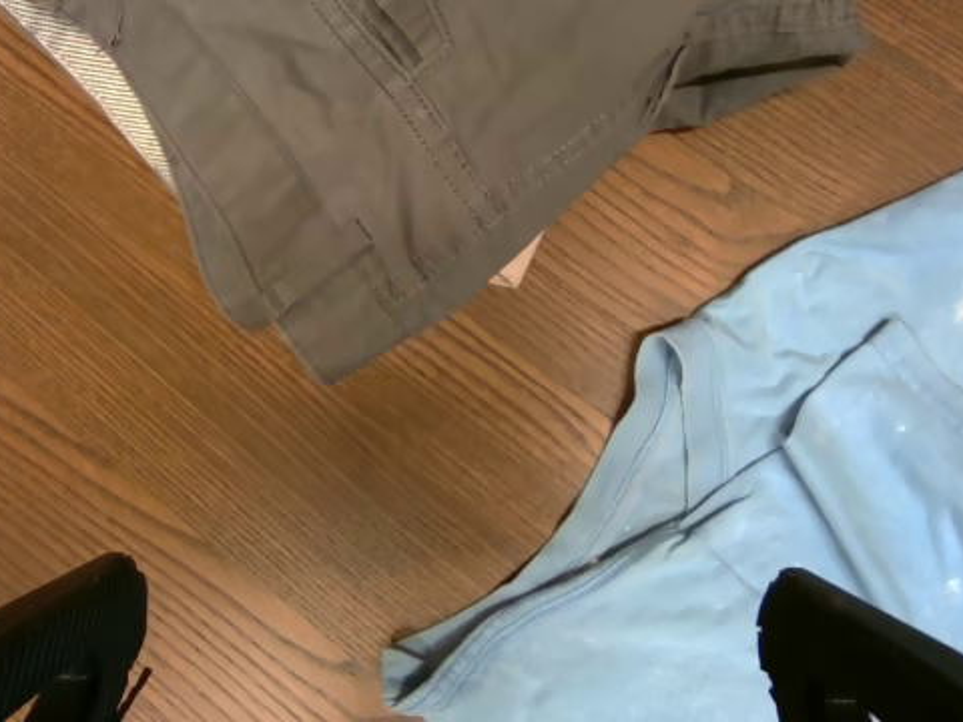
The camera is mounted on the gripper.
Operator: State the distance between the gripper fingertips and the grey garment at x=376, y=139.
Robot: 188 mm
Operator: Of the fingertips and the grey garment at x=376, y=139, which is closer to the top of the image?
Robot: the grey garment at x=376, y=139
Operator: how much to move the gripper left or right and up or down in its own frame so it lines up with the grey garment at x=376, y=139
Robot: left: 30 mm, then up: 40 mm
